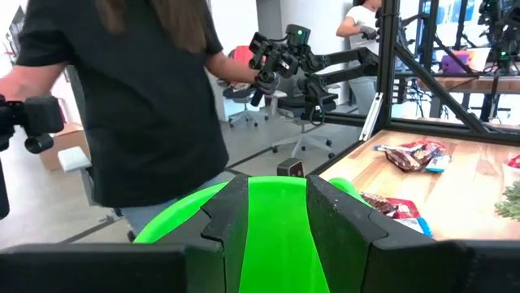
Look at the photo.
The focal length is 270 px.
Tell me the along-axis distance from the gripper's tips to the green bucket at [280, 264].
Close to 9.4cm.
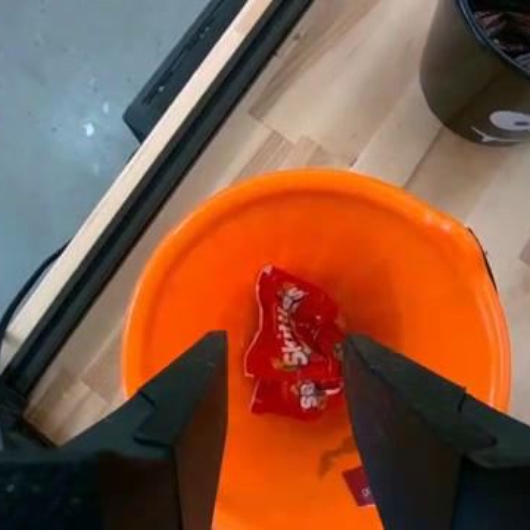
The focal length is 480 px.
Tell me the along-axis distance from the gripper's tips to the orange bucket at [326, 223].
Close to 14.2cm.
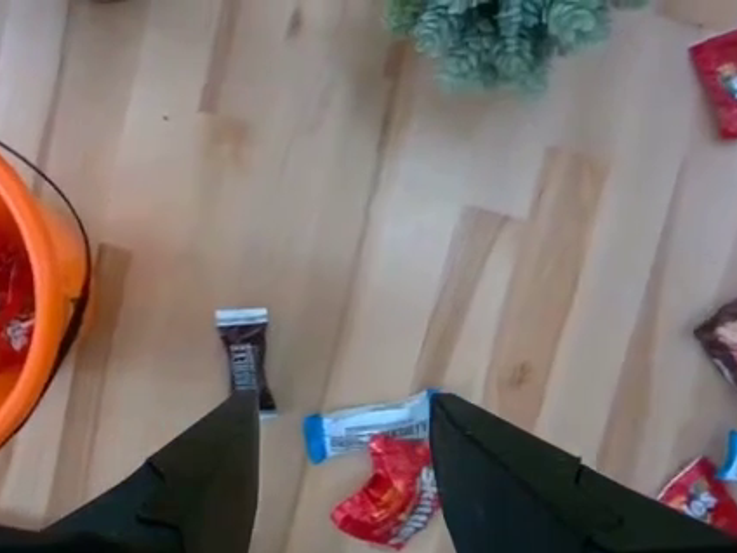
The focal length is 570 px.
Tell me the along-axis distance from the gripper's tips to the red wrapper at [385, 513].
Close to 19.5cm.
